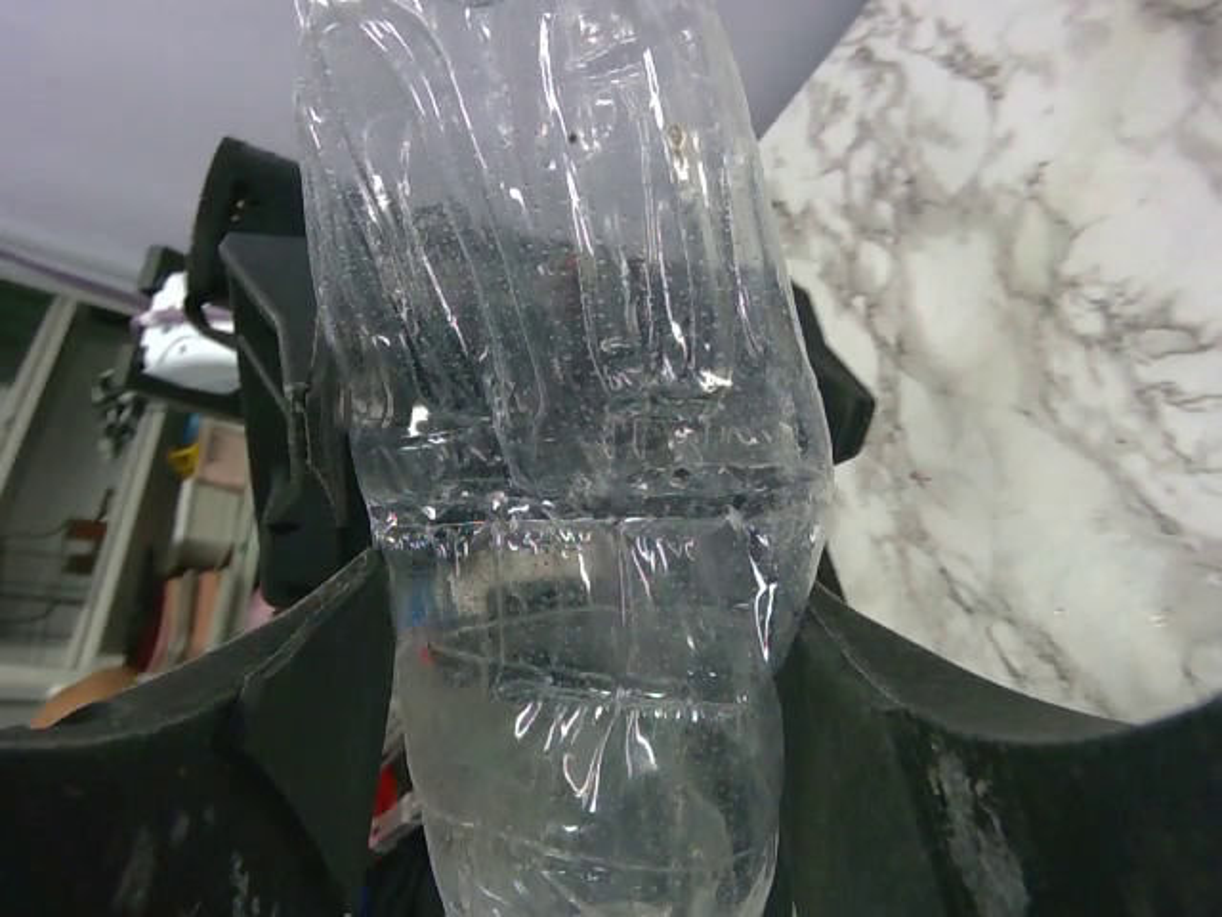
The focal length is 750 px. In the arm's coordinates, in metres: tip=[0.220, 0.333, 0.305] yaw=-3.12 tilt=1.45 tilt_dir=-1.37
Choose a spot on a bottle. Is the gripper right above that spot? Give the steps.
Bottle: pixel (592, 449)
Going straight down, the gripper lands at: (587, 562)
Offset right in the image ≈ 0.037 m
Offset up in the image ≈ 0.001 m
Image right, in the arm's axes = (cos(yaw), sin(yaw)) = (cos(-3.12), sin(-3.12)) = (-1.000, -0.022)
Image up, in the arm's axes = (-sin(yaw), cos(yaw)) = (0.022, -1.000)
Move = offset right × image right + offset up × image up = 0.037 × (-1.000, -0.022) + 0.001 × (0.022, -1.000) = (-0.037, -0.002) m
New position = tip + move = (0.220, 0.333) + (-0.037, -0.002) = (0.183, 0.331) m
Distance to move = √((-0.037)² + (-0.002)²) = 0.037 m
Lined up (within 0.02 m)? 0.037 ≥ 0.02, so no
